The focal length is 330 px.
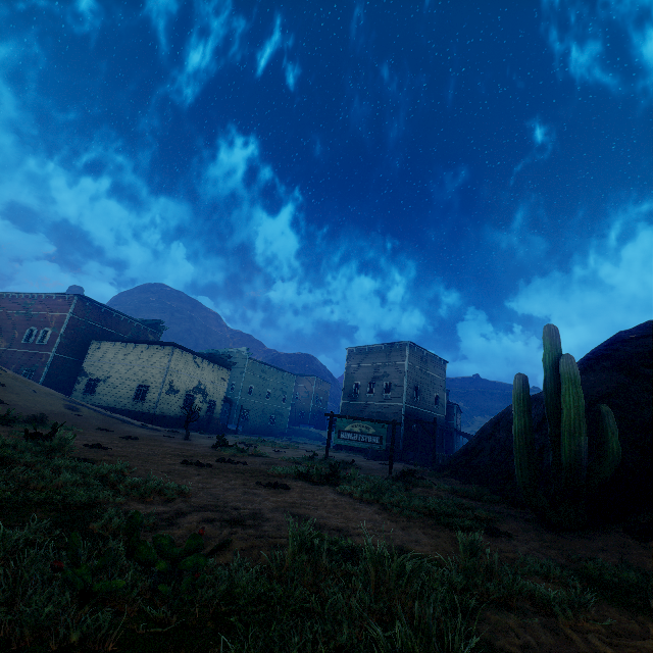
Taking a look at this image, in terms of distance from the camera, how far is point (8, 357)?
32.3 m

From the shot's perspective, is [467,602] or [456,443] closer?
[467,602]

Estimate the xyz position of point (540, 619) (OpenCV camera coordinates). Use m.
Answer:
(1.72, 2.36, 2.62)

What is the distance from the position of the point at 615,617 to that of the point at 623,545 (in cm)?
322

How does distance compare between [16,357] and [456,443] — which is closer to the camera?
[16,357]

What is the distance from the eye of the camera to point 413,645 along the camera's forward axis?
58.3 inches

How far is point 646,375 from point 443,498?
6061mm

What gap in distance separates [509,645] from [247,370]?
2028 inches

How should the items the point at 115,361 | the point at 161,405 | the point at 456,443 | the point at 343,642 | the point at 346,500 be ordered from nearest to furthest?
the point at 343,642, the point at 346,500, the point at 161,405, the point at 115,361, the point at 456,443

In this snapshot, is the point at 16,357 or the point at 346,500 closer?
the point at 346,500

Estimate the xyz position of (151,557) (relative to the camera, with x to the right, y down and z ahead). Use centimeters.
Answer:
(-112, 148, 210)

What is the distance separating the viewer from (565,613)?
2.66 metres

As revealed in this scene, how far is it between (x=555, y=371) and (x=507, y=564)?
4437 millimetres

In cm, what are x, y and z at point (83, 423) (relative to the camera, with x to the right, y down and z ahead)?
(-1100, 440, 1476)

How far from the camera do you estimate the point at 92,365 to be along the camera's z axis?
3195 centimetres

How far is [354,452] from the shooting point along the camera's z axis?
3066cm

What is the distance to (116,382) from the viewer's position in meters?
30.5

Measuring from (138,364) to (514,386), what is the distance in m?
32.0

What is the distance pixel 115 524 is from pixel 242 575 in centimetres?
162

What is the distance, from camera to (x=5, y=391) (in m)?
15.1

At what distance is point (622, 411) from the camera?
8.03 metres

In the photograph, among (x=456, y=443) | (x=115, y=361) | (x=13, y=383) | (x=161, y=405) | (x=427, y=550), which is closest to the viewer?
(x=427, y=550)

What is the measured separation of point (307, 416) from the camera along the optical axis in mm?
70312
